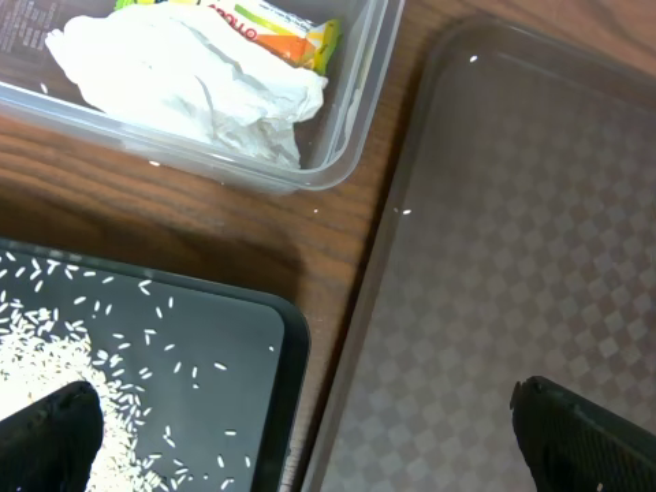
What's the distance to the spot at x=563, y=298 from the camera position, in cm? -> 29.9 cm.
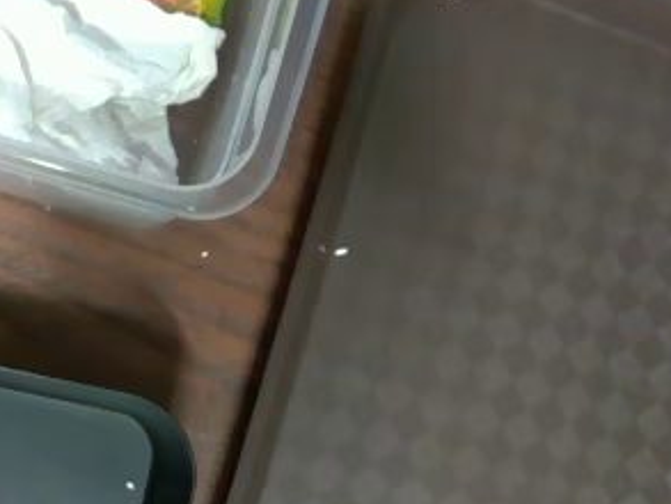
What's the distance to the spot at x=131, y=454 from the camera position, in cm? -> 25.0 cm.
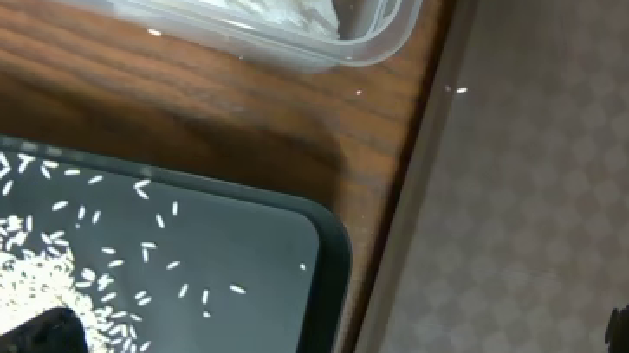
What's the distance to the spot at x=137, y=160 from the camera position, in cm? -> 26.6 cm.
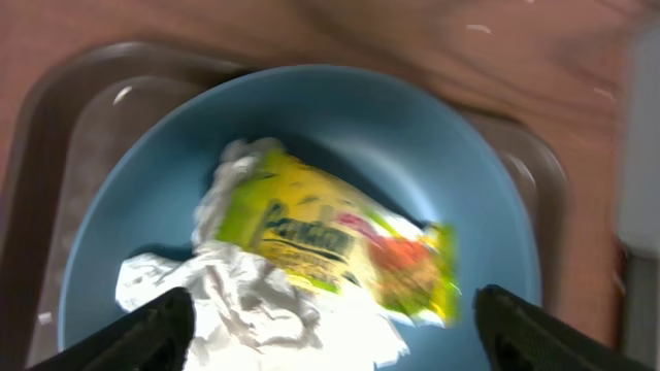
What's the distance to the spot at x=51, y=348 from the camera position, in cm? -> 15.5 cm.
